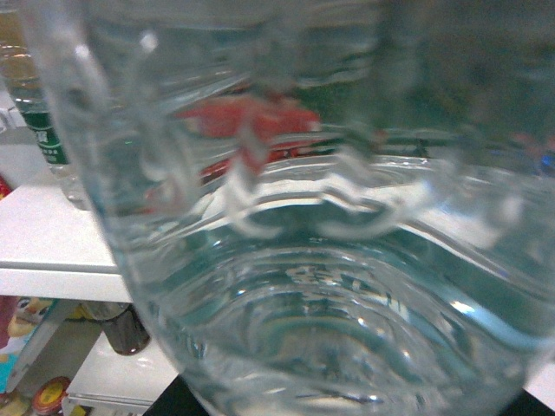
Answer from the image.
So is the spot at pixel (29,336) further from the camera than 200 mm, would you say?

Yes.

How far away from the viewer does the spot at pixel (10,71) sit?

299 mm, roughly.

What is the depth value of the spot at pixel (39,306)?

I'd estimate 569 mm.

